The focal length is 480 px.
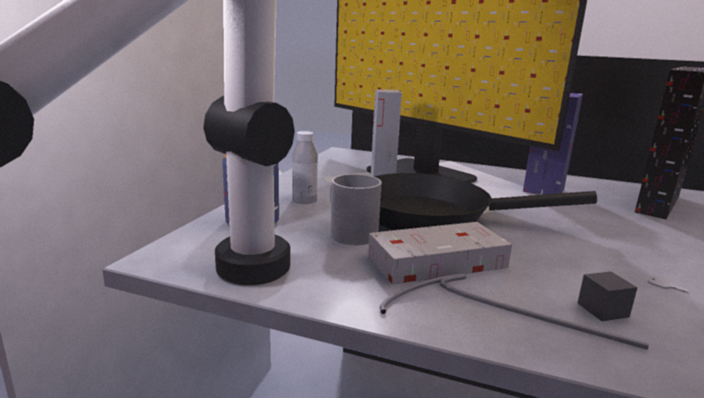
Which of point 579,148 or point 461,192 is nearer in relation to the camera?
point 461,192

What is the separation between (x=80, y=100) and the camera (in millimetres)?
813

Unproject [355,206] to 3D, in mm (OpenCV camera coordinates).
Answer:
(6, 11, 712)

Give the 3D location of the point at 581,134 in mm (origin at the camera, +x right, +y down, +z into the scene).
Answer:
(635, -178, 1317)

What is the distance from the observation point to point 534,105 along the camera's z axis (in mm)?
877

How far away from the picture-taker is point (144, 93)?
0.95m

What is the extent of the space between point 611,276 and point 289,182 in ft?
2.14

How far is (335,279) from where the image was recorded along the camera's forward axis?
2.066 ft

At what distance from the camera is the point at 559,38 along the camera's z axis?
82.1cm

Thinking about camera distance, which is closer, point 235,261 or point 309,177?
point 235,261

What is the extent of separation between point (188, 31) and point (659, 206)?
1.02 metres

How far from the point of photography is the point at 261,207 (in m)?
0.59

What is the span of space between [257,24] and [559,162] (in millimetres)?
700

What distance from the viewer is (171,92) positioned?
102.1cm

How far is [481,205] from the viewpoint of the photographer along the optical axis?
0.85 metres

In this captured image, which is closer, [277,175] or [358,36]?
[277,175]

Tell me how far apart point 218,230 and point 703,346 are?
65.8cm
